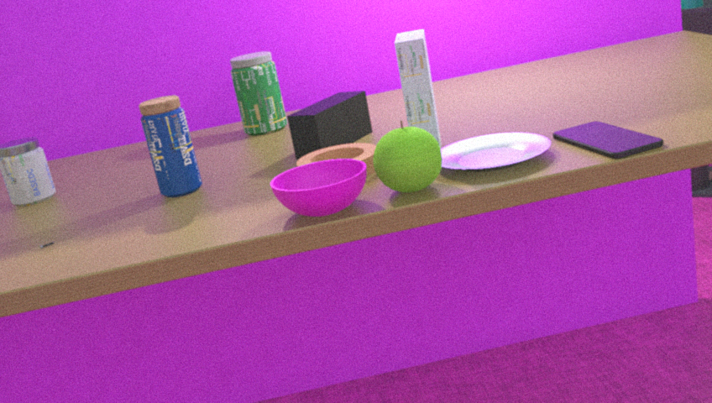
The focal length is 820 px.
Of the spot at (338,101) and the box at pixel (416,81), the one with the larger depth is the spot at (338,101).
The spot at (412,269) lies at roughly 1.80 meters from the camera.
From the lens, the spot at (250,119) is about 1.46 meters away.
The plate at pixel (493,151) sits 1.09 meters from the camera.
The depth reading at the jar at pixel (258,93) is 1.44 meters.
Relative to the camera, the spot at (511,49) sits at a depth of 1.68 meters.
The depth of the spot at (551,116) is 1.22 meters.
